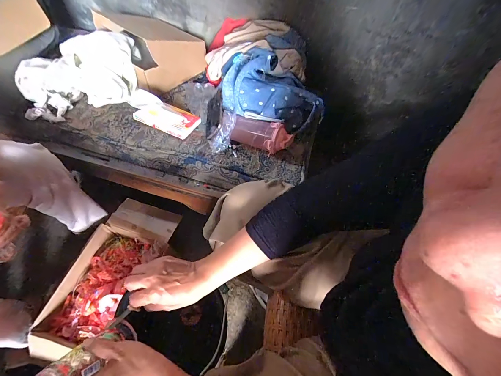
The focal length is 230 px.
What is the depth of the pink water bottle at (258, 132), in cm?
68.6
